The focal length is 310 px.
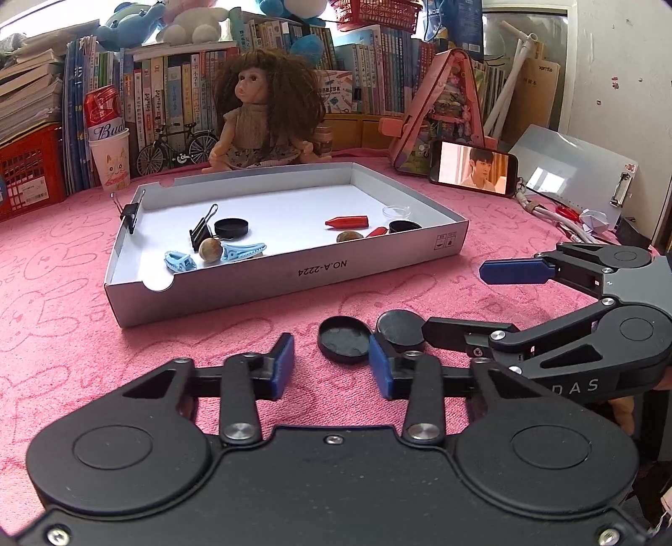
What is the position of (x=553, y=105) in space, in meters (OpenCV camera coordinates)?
(0.566, -0.413, 0.583)

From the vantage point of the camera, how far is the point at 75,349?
14.7 centimetres

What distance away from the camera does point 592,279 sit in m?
0.146

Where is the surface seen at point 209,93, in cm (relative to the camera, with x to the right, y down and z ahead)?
(-24.1, -33.2, 50.5)

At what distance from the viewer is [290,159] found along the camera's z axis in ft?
1.699

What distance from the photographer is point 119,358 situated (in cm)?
15.1

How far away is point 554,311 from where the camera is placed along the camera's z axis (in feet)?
0.704

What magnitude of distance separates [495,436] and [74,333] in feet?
0.784

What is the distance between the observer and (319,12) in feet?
1.842

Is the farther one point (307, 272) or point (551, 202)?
point (551, 202)

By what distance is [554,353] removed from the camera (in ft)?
0.325

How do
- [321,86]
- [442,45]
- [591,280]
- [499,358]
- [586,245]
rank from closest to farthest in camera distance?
[499,358] < [591,280] < [586,245] < [321,86] < [442,45]

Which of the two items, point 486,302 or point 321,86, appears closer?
point 486,302

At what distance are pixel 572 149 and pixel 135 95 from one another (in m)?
0.930

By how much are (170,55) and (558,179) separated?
0.820 meters

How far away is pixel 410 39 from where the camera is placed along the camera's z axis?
0.624 m

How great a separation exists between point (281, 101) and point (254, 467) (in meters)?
0.506
